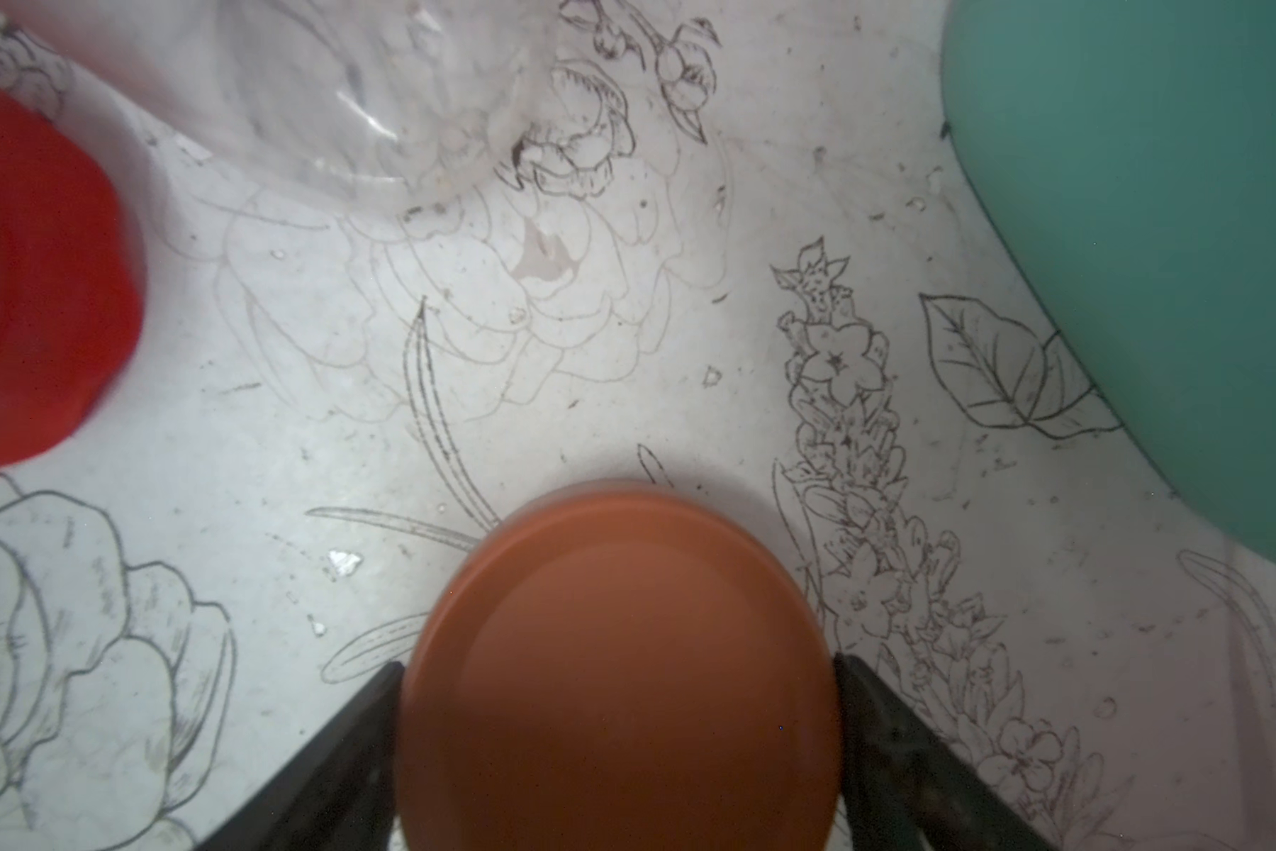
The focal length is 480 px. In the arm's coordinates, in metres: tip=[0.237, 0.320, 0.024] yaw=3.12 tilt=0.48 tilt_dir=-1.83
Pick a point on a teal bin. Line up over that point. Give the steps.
Teal bin: at (1129, 113)
Spot straight below the gripper: (613, 651)
Error right in the image ≈ 0.082 m
Error up in the image ≈ 0.098 m
Image right, in the arm's axes = (cos(yaw), sin(yaw)) = (cos(3.12), sin(3.12)) = (-1.000, 0.022)
Image up, in the arm's axes = (-sin(yaw), cos(yaw)) = (-0.022, -1.000)
Move = error right · image right + error up · image up = 0.082 · (-1.000, 0.022) + 0.098 · (-0.022, -1.000) = (-0.084, -0.096) m
New position = tip + move = (0.237, 0.320) + (-0.084, -0.096) = (0.153, 0.224) m
Length of the move = √((-0.084)² + (-0.096)²) = 0.128 m
Already lined up (within 0.02 m)? 0.128 ≥ 0.02, so no
